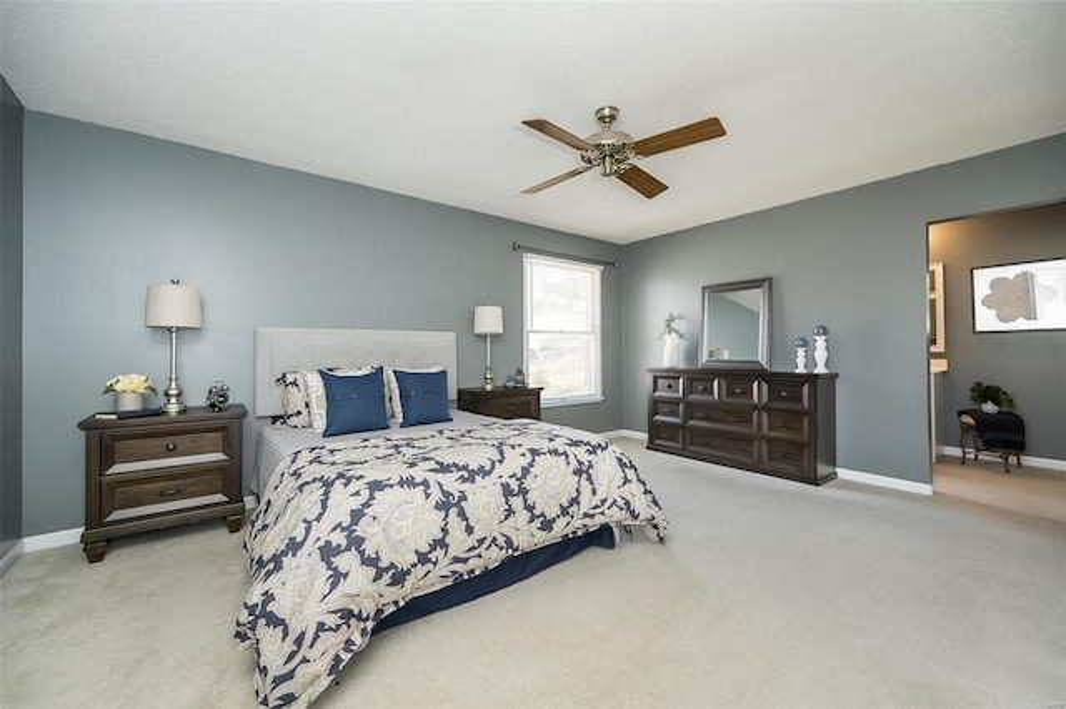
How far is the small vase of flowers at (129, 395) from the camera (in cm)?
285.2
